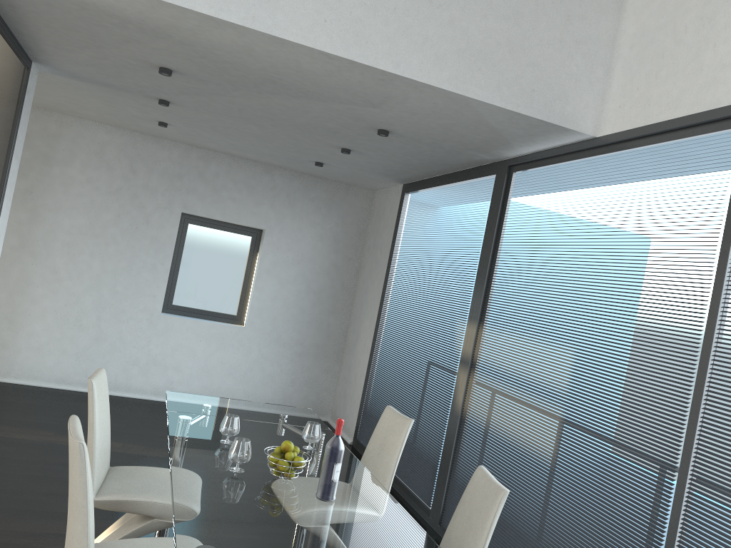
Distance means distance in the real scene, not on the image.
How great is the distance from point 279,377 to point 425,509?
9.25ft

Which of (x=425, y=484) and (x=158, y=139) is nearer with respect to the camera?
(x=425, y=484)

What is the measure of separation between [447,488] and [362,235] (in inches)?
137

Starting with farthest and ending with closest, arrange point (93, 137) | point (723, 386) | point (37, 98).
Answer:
1. point (93, 137)
2. point (37, 98)
3. point (723, 386)

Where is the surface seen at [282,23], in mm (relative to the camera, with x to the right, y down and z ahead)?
(-398, -1202, 3031)

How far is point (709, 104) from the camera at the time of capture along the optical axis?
2.88 meters

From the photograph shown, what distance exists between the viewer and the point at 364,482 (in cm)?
287

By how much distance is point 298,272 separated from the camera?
7.08m

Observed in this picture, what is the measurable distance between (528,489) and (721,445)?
4.42 feet

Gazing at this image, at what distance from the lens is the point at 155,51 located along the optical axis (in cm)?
363

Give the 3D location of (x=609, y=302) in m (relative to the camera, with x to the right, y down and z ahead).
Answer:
(1.27, 0.15, 3.29)

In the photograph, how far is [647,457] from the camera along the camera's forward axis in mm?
2867

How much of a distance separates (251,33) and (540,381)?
2461 mm

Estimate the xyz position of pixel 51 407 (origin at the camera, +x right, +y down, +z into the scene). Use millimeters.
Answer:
(-2809, 1192, 5669)

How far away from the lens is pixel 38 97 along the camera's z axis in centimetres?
568

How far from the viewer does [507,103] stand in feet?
11.2

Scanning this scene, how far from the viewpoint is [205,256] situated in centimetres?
697

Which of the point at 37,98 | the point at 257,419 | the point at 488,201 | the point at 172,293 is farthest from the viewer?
the point at 172,293

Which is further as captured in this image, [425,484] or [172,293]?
[172,293]

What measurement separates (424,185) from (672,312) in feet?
10.8

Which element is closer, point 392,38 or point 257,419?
point 392,38

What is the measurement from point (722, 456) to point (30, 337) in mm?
6048

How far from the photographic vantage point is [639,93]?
11.0 ft
